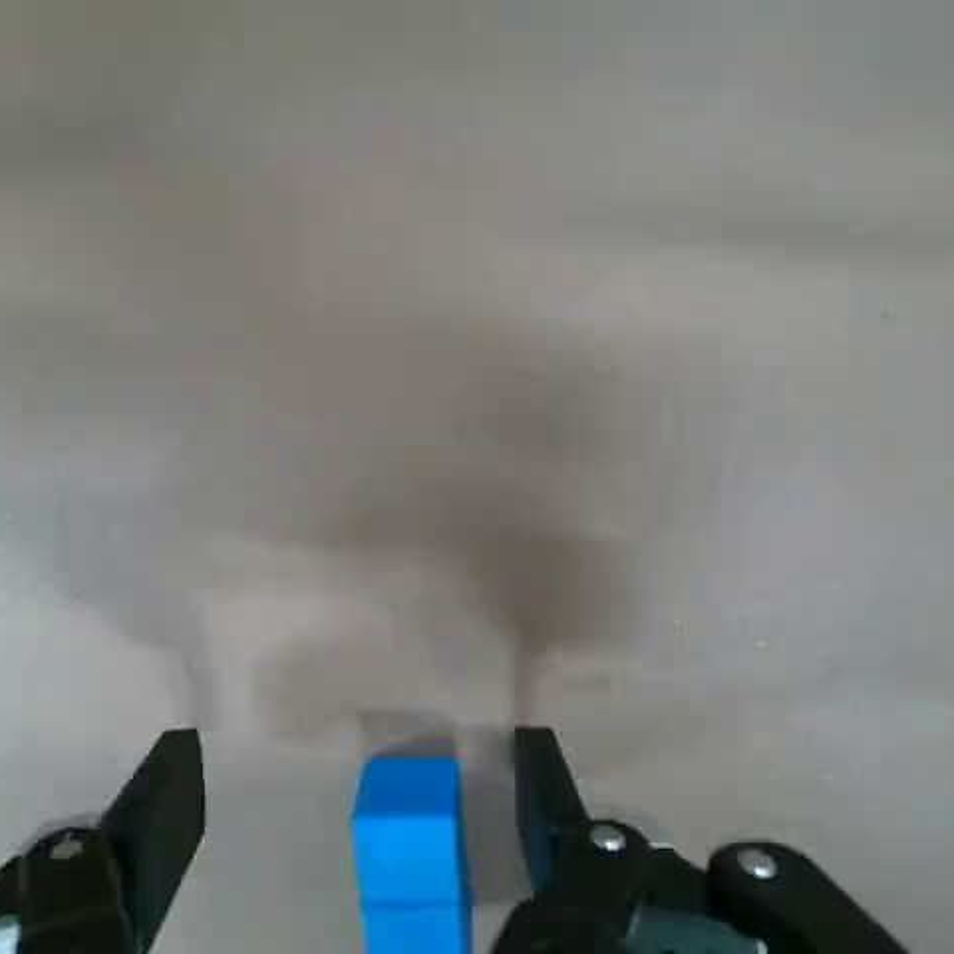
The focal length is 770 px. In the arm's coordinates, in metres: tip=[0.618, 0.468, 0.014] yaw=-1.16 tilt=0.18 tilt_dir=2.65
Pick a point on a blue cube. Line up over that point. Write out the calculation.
Blue cube: at (410, 823)
Going straight down, the gripper lands at: (363, 749)
Error right in the image ≈ 0.012 m
Error up in the image ≈ -0.003 m
Image right, in the arm's axes = (cos(yaw), sin(yaw)) = (cos(-1.16), sin(-1.16)) = (0.399, -0.917)
Image up, in the arm's axes = (-sin(yaw), cos(yaw)) = (0.917, 0.399)
Move = error right · image right + error up · image up = 0.012 · (0.399, -0.917) + (-0.003) · (0.917, 0.399) = (0.002, -0.012) m
Target = tip + move = (0.618, 0.468) + (0.002, -0.012) = (0.620, 0.456) m
Length of the move = √(0.002² + (-0.012)²) = 0.012 m
Already lined up (within 0.02 m)? 0.012 < 0.02, so yes
